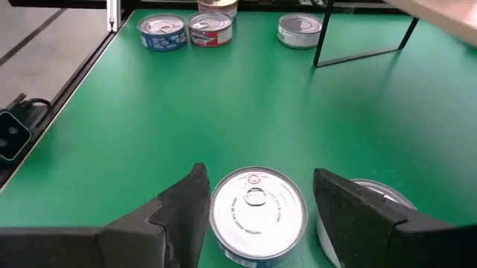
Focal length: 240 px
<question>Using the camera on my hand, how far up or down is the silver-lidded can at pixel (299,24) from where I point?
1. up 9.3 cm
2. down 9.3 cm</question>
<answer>1</answer>
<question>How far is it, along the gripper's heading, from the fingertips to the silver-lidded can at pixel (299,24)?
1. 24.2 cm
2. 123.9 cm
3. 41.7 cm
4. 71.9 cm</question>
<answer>3</answer>
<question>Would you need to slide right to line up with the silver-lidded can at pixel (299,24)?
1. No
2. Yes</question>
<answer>2</answer>
